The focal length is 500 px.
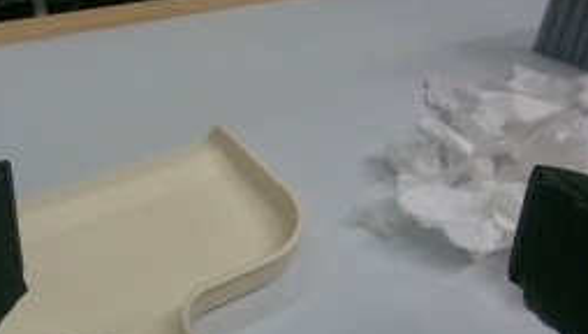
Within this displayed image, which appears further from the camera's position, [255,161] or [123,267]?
[255,161]

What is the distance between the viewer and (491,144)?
27.6 centimetres

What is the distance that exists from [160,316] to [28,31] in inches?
13.41

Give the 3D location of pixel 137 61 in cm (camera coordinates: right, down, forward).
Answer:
(-11.5, -7.8, 35.7)

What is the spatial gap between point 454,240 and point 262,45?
23.3cm

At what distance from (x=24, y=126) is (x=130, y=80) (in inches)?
3.25

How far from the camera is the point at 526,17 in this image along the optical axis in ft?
1.67

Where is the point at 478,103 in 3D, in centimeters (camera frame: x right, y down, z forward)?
(9.9, -3.5, 29.4)

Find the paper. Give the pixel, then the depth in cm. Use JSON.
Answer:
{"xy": [517, 144], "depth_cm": 27.2}

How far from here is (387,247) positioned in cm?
24.1

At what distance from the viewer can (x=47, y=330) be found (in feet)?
0.59

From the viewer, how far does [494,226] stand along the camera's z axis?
23.8 cm

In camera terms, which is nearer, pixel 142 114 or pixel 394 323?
pixel 394 323

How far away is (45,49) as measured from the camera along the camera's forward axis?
356 millimetres

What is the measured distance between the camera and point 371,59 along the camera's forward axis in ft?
1.32

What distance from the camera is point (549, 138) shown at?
0.872 feet

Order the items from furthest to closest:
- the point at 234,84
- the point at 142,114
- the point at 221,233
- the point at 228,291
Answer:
the point at 234,84, the point at 142,114, the point at 221,233, the point at 228,291

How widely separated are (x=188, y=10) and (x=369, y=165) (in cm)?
29.7
